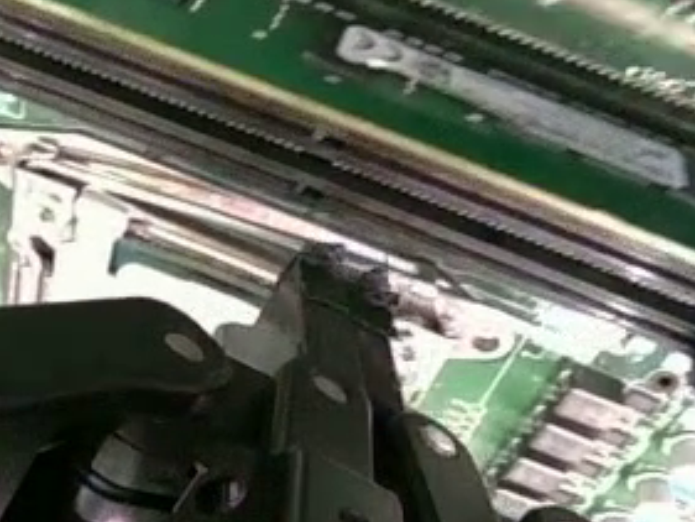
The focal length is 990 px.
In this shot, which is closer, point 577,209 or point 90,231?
point 577,209

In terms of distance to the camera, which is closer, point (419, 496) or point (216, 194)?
point (419, 496)

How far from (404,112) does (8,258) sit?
0.308 feet

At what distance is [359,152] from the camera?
0.157 metres

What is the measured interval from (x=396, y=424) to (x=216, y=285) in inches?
2.30

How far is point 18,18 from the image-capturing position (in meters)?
0.153

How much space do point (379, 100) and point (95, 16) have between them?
3.6cm

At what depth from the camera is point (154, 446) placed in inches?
4.17

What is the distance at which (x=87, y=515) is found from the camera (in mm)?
105

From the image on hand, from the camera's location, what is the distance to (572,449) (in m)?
0.183

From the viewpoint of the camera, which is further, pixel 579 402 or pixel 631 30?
pixel 579 402

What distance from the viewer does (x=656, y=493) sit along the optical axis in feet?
0.618

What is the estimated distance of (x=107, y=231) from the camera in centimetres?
17.2

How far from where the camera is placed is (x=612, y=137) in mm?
136

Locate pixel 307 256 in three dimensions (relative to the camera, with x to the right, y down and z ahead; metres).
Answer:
(-0.007, -0.001, 0.166)

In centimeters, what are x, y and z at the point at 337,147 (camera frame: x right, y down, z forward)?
(-0.2, -1.7, 15.7)

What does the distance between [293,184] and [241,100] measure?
17 mm

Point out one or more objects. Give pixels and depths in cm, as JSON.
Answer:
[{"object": "socket", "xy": [53, 194], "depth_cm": 17.1}]
